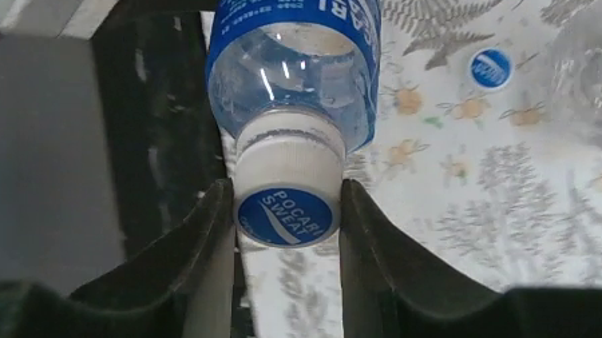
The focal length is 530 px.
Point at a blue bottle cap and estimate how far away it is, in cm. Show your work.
Position in the image: (490, 66)
Endpoints: (471, 59), (509, 78)
Apparent size = √((509 − 471)² + (78 − 59)²) = 42 px
Real size ≈ 2.6 cm
Distance from the camera = focal length × real size / apparent size = 530 × 2.6 / 42 = 32.8 cm
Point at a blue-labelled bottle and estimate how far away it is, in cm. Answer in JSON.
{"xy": [293, 42], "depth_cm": 15.0}
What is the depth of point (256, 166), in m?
0.133
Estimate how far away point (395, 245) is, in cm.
9.8
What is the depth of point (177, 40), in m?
0.457
